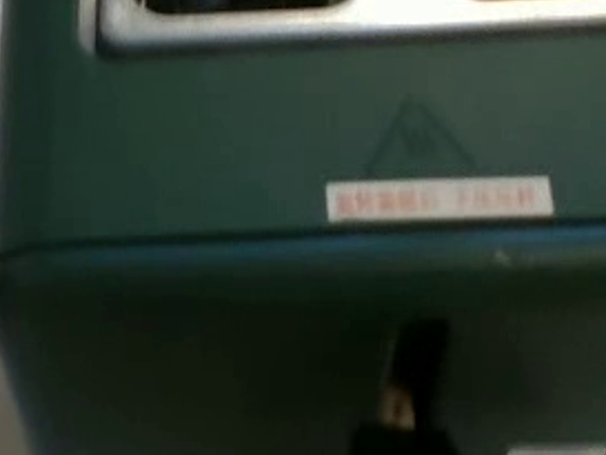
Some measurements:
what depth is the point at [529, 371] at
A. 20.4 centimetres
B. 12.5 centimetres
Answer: A. 20.4 centimetres
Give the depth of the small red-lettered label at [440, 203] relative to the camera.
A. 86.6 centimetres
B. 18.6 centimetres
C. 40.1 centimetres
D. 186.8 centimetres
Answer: B. 18.6 centimetres
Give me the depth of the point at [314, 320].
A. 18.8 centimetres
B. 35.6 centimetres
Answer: A. 18.8 centimetres
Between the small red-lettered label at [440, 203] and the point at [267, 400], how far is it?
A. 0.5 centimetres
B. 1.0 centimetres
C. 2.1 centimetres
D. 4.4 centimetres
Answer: D. 4.4 centimetres
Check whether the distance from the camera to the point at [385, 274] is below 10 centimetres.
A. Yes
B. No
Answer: B. No
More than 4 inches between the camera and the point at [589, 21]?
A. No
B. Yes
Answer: B. Yes
